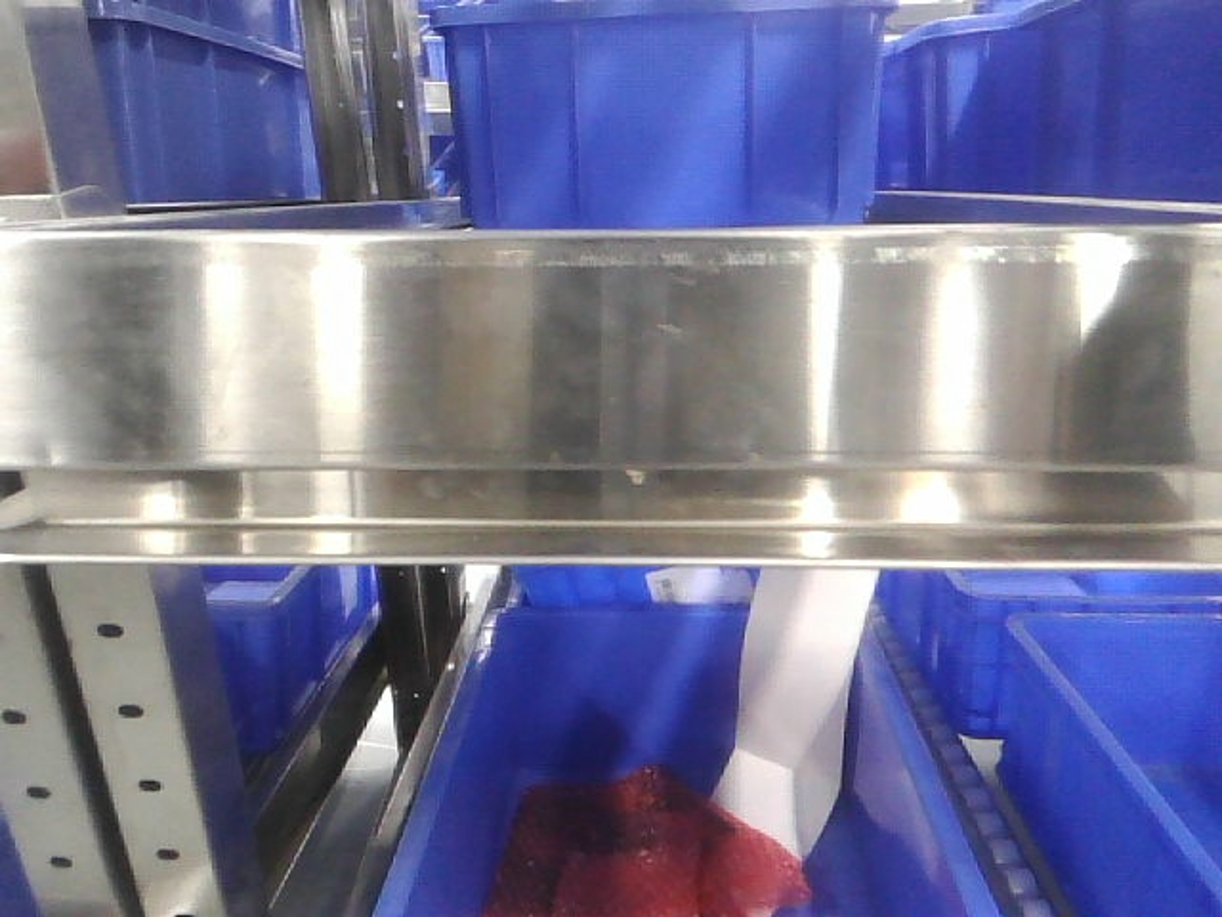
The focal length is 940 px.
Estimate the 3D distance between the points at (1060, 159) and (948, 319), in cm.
58.2
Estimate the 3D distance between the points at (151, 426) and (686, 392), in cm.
16.0
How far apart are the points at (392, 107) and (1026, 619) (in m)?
0.851
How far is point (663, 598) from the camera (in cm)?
93.1
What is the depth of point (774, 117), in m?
0.735
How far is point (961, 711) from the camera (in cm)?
99.1
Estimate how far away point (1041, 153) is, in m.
0.777
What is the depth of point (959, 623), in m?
0.994
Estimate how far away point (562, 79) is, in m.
0.734
